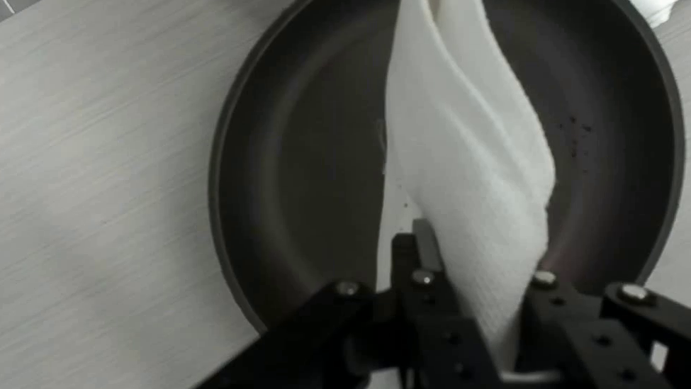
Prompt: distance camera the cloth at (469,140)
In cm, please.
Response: 13.5 cm

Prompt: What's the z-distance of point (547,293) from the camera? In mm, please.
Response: 122 mm

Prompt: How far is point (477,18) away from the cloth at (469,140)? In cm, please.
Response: 3.3 cm

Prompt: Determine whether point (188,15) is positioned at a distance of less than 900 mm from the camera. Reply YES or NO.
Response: YES

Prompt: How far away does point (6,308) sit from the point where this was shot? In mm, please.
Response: 374 mm

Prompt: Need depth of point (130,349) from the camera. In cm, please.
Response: 39.4 cm

